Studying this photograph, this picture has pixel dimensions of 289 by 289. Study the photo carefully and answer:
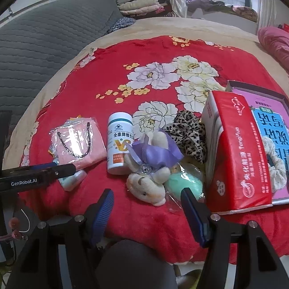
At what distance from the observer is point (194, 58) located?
1.300ft

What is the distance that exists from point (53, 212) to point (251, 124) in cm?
41.1

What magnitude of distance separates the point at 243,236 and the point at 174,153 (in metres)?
0.119

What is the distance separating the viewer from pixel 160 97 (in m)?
0.313

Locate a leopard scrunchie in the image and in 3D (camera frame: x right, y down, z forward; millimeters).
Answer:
[190, 135], at (64, -13, 185)

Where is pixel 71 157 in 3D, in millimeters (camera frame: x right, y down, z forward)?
(-127, 20, 212)

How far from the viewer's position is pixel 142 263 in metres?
0.144

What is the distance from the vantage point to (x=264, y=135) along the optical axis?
215mm

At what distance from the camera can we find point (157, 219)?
0.570ft

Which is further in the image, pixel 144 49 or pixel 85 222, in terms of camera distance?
pixel 144 49

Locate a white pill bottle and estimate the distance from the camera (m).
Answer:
(119, 142), 0.219 m

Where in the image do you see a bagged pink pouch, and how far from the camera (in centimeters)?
(81, 142), 22.9 centimeters

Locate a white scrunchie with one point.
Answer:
[278, 164]

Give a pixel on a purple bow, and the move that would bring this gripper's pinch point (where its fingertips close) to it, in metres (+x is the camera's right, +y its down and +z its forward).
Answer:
(150, 166), offset (0.002, -0.019, 0.042)

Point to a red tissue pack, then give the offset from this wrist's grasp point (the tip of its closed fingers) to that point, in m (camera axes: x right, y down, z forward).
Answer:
[236, 151], offset (0.104, -0.041, 0.008)

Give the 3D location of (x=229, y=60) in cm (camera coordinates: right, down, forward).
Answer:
(32.1, -33.2, 37.6)

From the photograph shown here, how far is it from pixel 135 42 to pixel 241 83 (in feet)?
1.639

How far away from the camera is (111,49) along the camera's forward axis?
53.7 cm

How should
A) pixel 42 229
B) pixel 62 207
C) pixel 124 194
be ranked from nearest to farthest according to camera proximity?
pixel 42 229, pixel 124 194, pixel 62 207

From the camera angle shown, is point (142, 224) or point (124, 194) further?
point (124, 194)

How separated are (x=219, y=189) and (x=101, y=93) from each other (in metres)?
0.372

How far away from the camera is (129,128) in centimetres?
24.1

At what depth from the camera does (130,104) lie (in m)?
0.319
